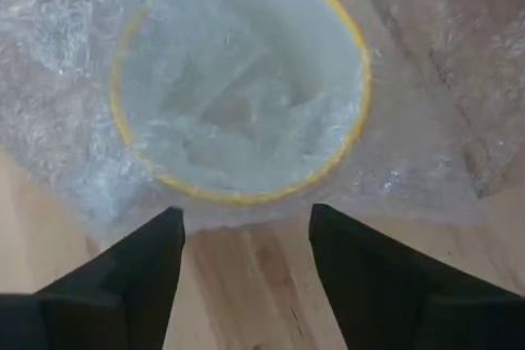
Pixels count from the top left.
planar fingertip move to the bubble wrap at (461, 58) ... right 5.8 inches, up 1.5 inches
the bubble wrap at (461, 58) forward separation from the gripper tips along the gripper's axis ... 5.2 inches
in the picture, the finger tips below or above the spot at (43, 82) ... below
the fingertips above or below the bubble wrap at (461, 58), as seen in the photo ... below
